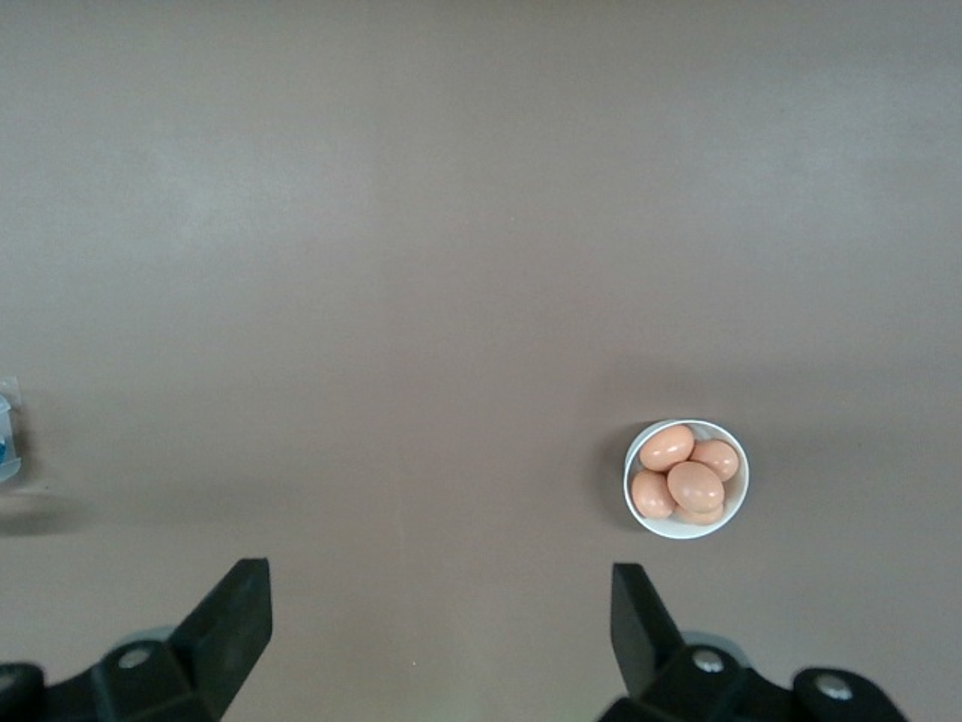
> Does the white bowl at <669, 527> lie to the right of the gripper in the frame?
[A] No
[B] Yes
B
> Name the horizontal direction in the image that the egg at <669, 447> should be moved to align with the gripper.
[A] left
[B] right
A
